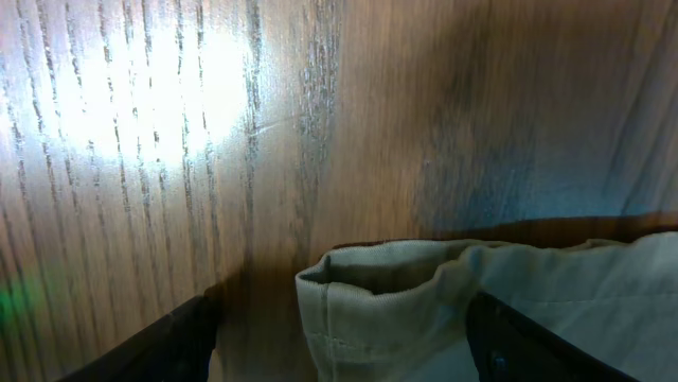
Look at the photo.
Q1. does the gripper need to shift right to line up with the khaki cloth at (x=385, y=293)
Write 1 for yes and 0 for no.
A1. 1

